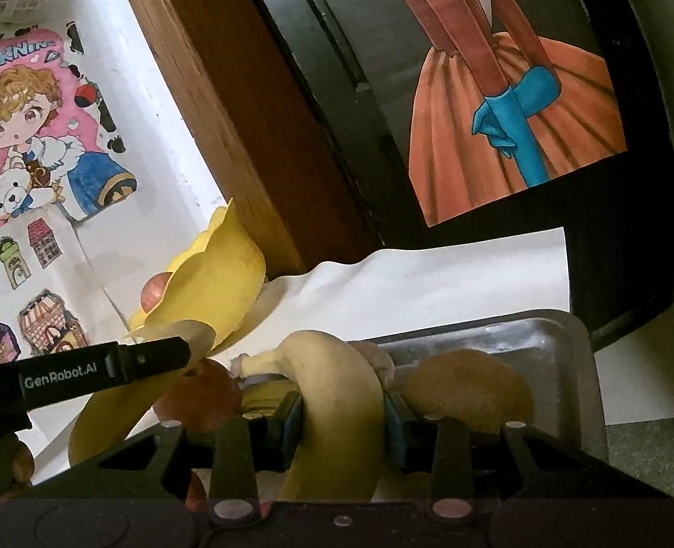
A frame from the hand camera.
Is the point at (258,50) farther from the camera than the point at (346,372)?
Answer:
yes
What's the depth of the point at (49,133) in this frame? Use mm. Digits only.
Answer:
387
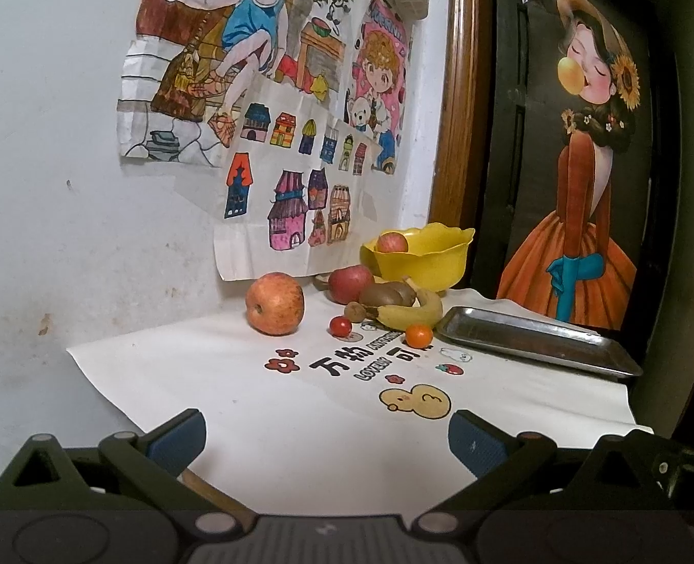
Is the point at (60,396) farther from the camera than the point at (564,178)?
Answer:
no
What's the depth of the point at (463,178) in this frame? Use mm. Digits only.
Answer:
844
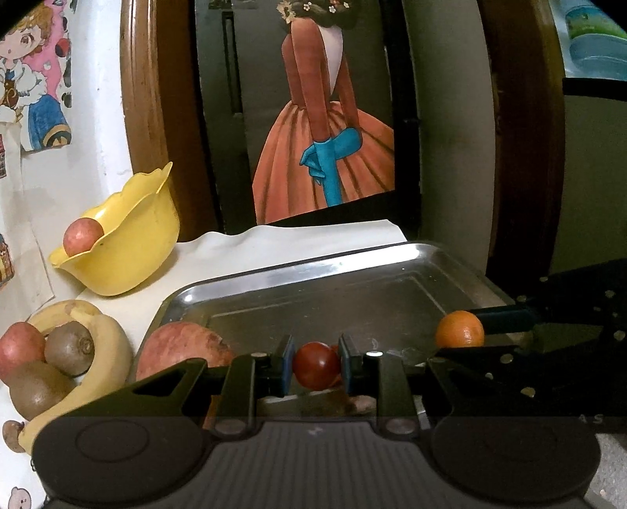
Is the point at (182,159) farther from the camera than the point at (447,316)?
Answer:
yes
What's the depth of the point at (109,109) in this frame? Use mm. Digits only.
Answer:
372
